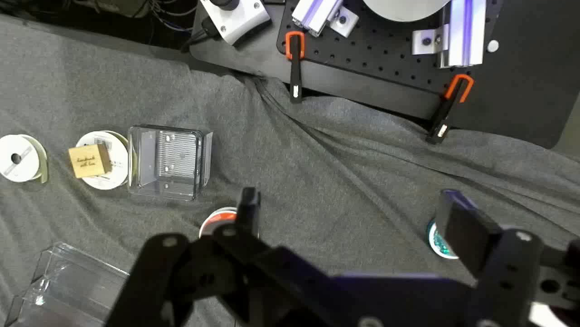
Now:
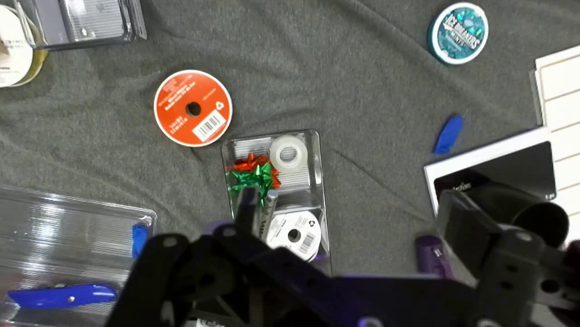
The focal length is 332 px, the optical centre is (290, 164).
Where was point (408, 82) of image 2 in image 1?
[404, 258]
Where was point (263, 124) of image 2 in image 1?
hidden
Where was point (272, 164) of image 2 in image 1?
hidden
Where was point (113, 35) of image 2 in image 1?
[186, 175]
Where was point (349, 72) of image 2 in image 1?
[356, 239]
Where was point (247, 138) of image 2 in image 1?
hidden
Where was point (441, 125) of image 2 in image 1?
hidden
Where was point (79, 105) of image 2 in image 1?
[148, 209]
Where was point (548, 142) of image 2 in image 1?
out of view
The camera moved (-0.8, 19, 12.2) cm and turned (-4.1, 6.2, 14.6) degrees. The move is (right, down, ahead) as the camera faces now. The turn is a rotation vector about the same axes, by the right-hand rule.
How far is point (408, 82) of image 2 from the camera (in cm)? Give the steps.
Same point in image 1: (404, 258)
Lens distortion: small
Without the rotation = (404, 258) rotated by (4.1, -6.2, -14.6) degrees = (380, 205)
Disparity in y = 205 - 82 = 123 px
Pixels from centre = 205 - 164 = 41 px
Depth = (focal length × move down - pixels from centre × move ahead) / disparity = (332 × 19 - 41 × 12.2) / 123 = (6308 - 500.2) / 123 = 5807.8 / 123 = 47.2 cm
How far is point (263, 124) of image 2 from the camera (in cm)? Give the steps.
Same point in image 1: hidden, so can't triangulate
Estimated depth ≈ 47.6 cm
